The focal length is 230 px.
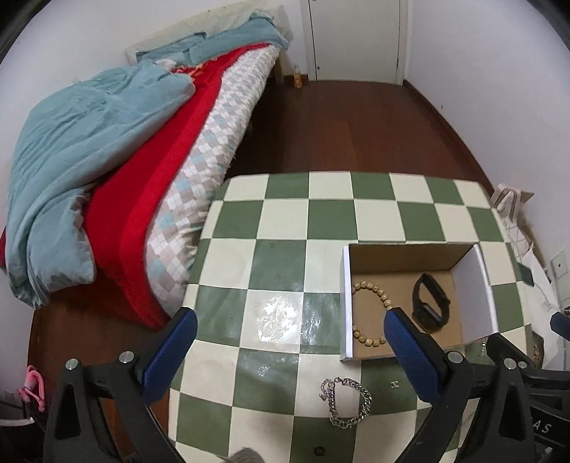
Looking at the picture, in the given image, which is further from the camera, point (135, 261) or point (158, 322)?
point (158, 322)

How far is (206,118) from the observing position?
563 millimetres

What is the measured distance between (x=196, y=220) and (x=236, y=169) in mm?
788

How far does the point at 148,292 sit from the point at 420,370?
0.400 m

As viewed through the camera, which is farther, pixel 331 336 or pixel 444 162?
pixel 444 162

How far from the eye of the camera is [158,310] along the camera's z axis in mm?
365

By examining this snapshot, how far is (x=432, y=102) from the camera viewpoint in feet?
4.169

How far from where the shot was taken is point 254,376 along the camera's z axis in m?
0.228

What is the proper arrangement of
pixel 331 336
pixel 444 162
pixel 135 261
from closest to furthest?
1. pixel 331 336
2. pixel 135 261
3. pixel 444 162

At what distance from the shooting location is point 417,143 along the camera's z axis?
1.127m

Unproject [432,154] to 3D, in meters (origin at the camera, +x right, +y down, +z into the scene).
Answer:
(0.847, -0.458, 1.063)

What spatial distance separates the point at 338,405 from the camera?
0.196 m

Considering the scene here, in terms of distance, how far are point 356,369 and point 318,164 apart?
0.995 metres

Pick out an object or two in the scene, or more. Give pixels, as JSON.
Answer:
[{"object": "chunky silver curb-link bracelet", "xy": [346, 401]}]

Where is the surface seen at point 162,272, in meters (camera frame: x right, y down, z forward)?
(-0.199, 0.065, 0.329)

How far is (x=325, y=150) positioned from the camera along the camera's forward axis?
1139 mm

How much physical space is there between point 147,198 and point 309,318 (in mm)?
345

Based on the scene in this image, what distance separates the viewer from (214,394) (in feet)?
0.712
